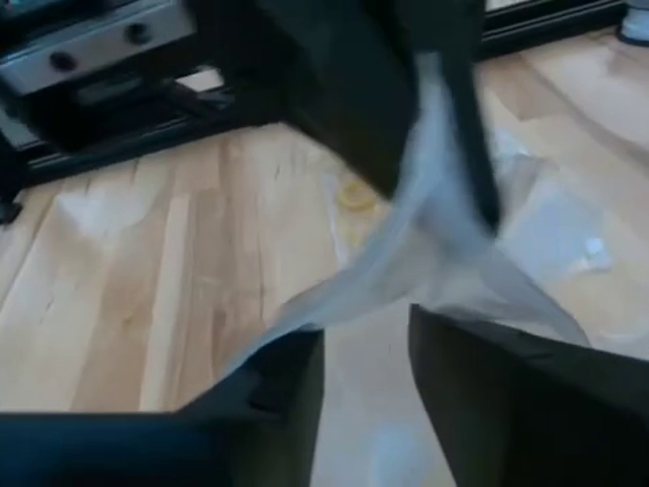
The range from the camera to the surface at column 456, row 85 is 2.8 inches.
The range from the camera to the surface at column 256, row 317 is 10.9 inches.
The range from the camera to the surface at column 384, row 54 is 3.0 inches.
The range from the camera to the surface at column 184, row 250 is 13.4 inches.
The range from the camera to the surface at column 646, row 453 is 1.5 inches.
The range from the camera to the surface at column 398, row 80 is 2.9 inches.
